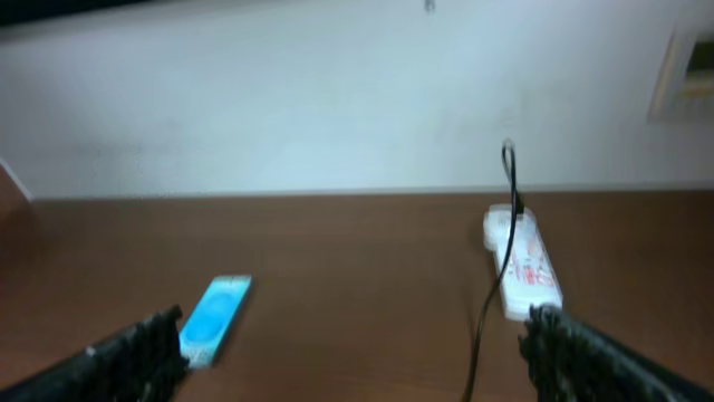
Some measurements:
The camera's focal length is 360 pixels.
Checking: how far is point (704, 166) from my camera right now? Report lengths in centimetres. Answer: 60.5 centimetres or so.
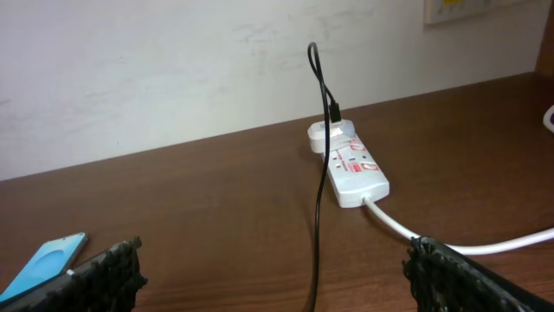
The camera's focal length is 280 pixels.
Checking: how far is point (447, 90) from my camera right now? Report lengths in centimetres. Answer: 60.2 centimetres or so.
